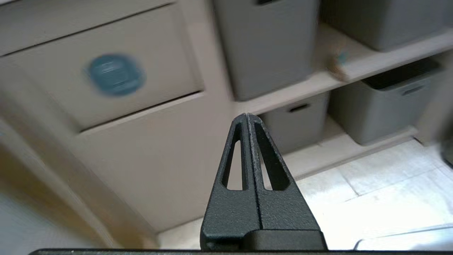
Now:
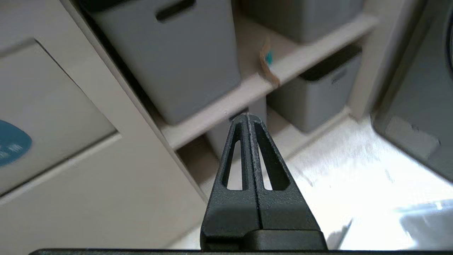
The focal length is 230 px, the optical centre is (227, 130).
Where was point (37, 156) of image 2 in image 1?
[143, 94]
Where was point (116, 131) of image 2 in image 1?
[199, 91]
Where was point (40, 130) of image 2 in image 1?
[152, 73]
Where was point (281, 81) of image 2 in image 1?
[350, 79]
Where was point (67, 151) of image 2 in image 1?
[163, 96]
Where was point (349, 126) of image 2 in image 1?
[412, 148]
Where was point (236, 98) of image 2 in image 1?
[303, 88]
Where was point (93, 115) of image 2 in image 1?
[189, 72]
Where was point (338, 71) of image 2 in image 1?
[411, 84]
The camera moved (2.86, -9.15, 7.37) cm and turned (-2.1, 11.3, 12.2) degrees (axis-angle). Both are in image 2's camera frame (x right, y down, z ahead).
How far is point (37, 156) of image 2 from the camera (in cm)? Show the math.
Same point in image 1: (143, 94)
Lens distortion: small
Corrected for the turn = (143, 94) rotated by (2.1, -11.3, -12.2) degrees = (79, 107)
Parallax in y = 107 - 156 = -49 px
Pixels from centre = 107 - 130 = -23 px
Depth = (focal length * move down - pixels from centre * move ahead) / parallax = (230 * (-9.15) - (-23) * 7.37) / (-49) = (-2104.5 - (-169.51)) / (-49) = -1934.99 / (-49) = 39.5 cm
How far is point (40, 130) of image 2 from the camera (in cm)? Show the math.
Same point in image 1: (152, 73)
Lens distortion: small
Corrected for the turn = (152, 73) rotated by (2.1, -11.3, -12.2) degrees = (84, 82)
Parallax in y = 82 - 130 = -48 px
Pixels from centre = 82 - 130 = -48 px
Depth = (focal length * move down - pixels from centre * move ahead) / parallax = (230 * (-9.15) - (-48) * 7.37) / (-48) = (-2104.5 - (-353.76)) / (-48) = -1750.74 / (-48) = 36.5 cm
